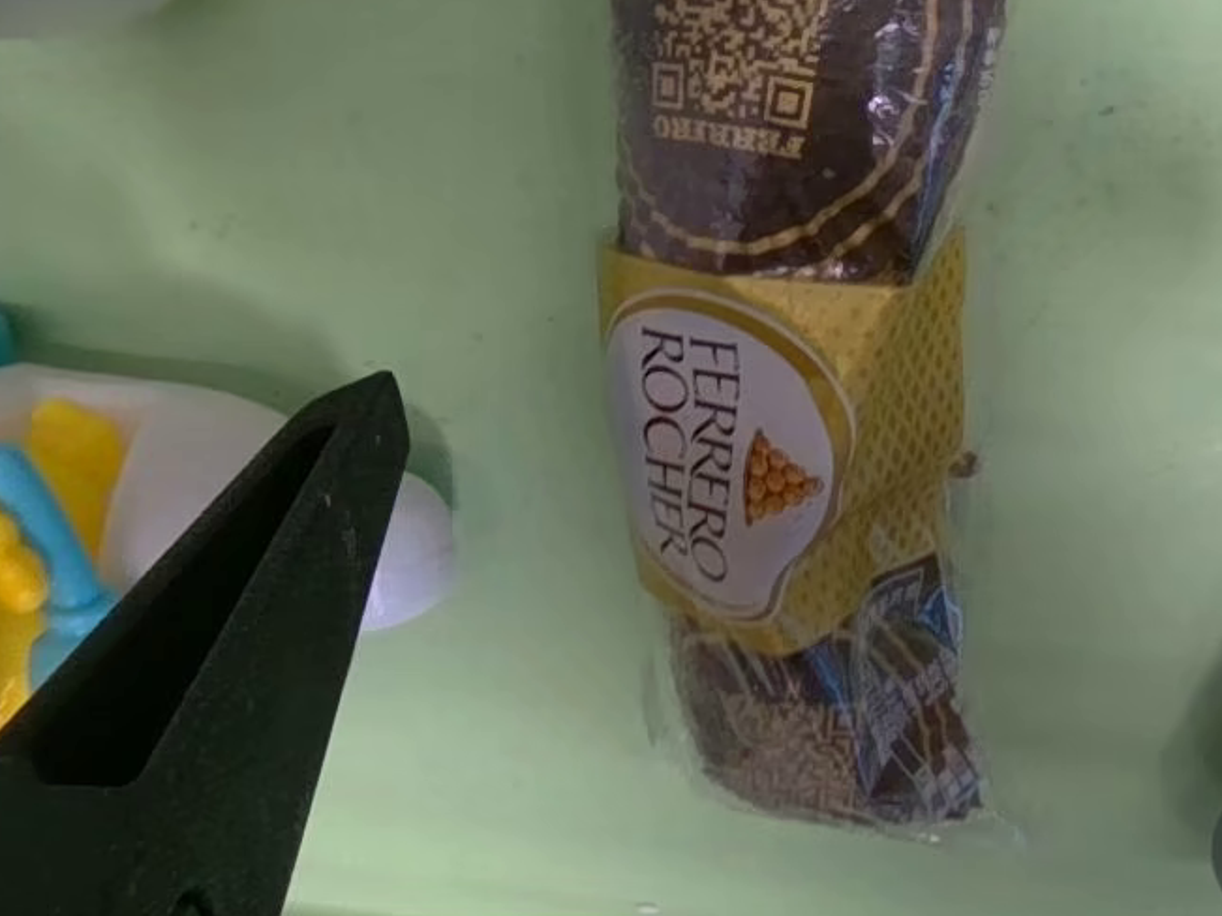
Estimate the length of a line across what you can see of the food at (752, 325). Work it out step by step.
Real size ≈ 4.0 cm
Edge pixels: (606, 321), (960, 332)
Apparent size = sqrt((960 - 606)^2 + (332 - 321)^2) = 354 px
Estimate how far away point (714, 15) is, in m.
0.112
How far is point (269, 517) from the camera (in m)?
0.097
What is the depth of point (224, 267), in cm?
16.3
